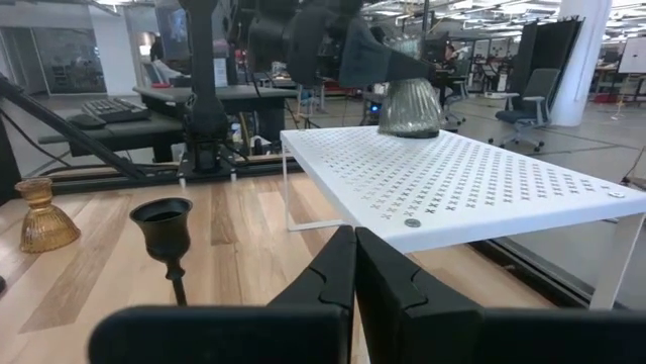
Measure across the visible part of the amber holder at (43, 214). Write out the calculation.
Physical size: about 10.1 cm
Edge pixels: (45, 177), (51, 249)
Size in the image = sqrt((51 - 45)^2 + (249 - 177)^2) = 72 px
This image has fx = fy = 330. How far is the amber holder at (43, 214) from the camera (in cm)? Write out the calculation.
Distance = focal length * physical size / size in the image = 330 * 10.1 / 72 = 46.3 cm
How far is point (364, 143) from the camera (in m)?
0.396
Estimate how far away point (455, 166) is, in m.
0.309
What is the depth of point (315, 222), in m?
0.528
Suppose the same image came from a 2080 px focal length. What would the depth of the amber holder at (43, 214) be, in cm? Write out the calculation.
Distance = focal length * physical size / size in the image = 2080 * 10.1 / 72 = 291.8 cm
